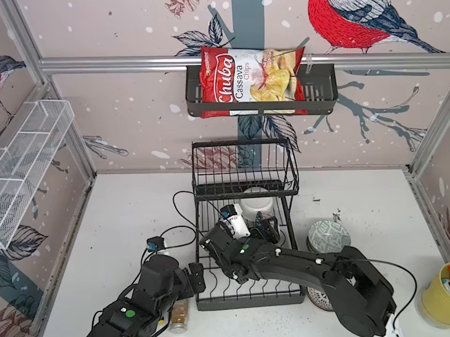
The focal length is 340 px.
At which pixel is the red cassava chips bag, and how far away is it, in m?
(227, 75), 0.893 m
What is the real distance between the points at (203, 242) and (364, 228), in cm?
56.3
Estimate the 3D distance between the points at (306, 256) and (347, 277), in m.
0.08
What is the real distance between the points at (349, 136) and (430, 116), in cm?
25.3
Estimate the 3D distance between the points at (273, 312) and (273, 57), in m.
0.66
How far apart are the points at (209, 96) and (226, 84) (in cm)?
5.5
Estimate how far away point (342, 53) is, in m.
0.96
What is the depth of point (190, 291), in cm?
73.3
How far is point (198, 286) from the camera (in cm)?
75.1
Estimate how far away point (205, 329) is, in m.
0.88
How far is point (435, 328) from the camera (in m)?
0.87
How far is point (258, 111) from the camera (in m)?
0.91
